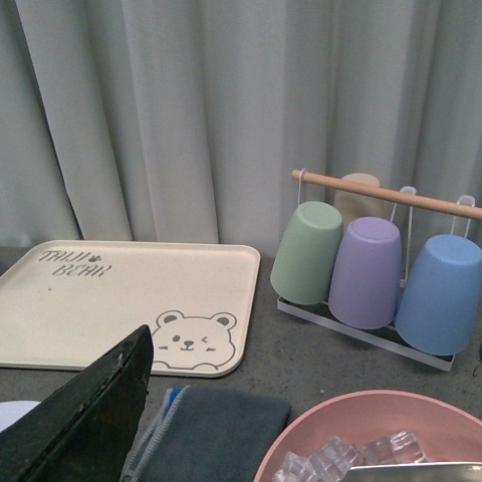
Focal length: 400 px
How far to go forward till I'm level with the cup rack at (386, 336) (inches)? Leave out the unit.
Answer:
11.1
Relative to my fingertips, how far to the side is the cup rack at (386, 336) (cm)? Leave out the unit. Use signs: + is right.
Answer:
12.3
